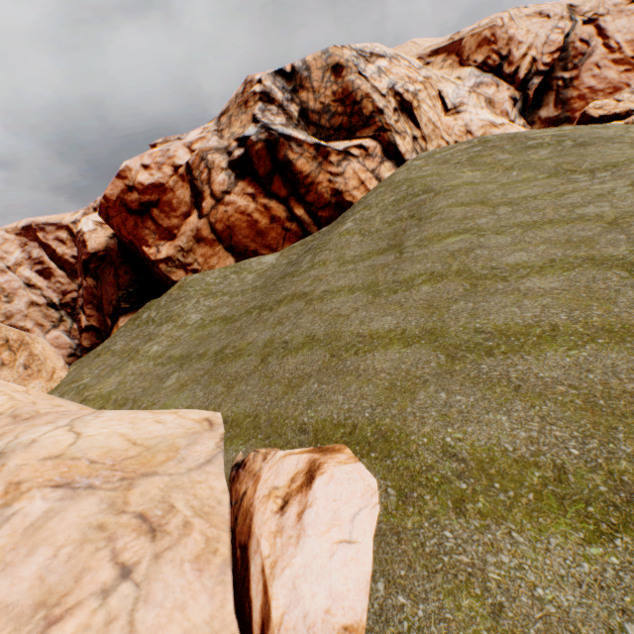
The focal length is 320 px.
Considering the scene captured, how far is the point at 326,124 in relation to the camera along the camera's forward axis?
26.1 meters

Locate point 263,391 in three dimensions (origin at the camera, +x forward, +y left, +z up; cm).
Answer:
(875, 149, -206)

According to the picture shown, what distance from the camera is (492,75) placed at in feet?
118

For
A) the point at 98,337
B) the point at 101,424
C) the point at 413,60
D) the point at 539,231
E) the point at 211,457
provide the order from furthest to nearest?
1. the point at 98,337
2. the point at 413,60
3. the point at 539,231
4. the point at 101,424
5. the point at 211,457

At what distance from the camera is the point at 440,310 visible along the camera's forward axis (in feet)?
26.6

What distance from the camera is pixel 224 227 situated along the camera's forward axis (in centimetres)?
2525

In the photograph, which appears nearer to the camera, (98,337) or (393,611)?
(393,611)

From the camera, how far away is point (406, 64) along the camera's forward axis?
28797 mm

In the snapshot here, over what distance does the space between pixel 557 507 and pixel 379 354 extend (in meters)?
4.28

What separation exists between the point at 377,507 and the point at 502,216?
11512 mm

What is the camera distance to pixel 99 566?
4.48 meters

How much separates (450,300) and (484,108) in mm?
36753

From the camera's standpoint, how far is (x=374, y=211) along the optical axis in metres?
19.0

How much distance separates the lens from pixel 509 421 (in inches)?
186

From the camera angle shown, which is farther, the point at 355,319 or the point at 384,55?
the point at 384,55

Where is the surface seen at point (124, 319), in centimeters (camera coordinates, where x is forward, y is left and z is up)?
(3030, 1841, -24)

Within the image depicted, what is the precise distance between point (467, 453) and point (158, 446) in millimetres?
6468

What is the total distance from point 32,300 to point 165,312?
3759cm

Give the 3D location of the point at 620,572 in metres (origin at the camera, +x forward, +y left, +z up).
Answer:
(3.03, -2.90, -2.44)

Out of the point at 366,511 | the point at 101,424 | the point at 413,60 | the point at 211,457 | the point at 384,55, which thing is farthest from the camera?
the point at 413,60

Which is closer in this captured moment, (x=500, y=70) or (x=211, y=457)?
(x=211, y=457)

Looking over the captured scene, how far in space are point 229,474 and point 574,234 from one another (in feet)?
35.8

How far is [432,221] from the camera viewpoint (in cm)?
1383
